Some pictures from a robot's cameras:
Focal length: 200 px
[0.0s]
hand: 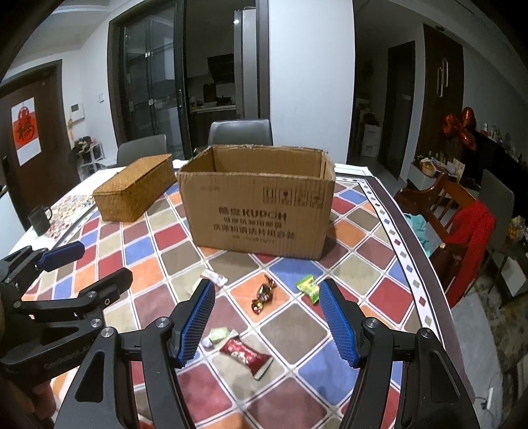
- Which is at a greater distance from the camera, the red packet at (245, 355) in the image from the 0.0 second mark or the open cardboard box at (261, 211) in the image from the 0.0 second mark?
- The open cardboard box.
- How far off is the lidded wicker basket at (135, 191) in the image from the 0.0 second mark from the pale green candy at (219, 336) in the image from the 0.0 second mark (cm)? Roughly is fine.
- 41 cm.
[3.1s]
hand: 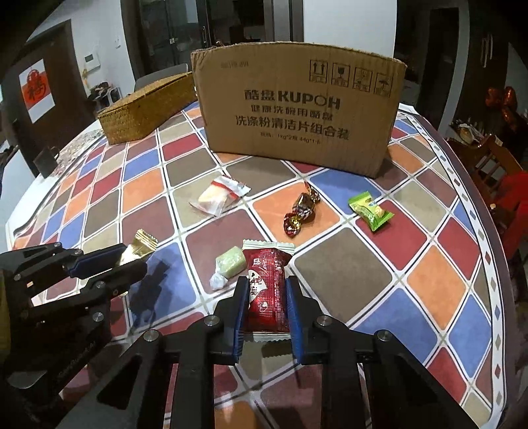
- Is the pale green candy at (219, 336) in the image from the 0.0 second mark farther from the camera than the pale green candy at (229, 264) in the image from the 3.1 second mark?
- Yes.
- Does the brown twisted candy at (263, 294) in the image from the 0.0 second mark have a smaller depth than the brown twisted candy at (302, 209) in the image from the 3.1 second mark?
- No.
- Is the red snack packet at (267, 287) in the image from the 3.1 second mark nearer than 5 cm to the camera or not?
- No.
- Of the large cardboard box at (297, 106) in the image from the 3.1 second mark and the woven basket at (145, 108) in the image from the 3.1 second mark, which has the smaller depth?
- The large cardboard box.
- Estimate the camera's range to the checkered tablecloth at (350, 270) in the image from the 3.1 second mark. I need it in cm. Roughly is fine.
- 16 cm.
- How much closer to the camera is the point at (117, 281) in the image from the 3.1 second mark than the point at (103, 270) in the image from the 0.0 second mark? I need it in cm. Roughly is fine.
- 20 cm.
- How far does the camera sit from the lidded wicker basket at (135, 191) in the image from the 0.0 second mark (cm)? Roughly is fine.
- 43 cm.
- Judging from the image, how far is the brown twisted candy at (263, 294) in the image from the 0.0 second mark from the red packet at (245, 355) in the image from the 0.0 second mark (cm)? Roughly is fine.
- 9 cm.
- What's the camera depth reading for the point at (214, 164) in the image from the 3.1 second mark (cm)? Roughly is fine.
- 26 cm.
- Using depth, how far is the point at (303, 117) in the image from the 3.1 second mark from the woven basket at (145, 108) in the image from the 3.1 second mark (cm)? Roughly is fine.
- 36 cm.
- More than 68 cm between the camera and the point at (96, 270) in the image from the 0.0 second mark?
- No.
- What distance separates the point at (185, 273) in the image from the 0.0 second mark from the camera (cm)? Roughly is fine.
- 32 cm.
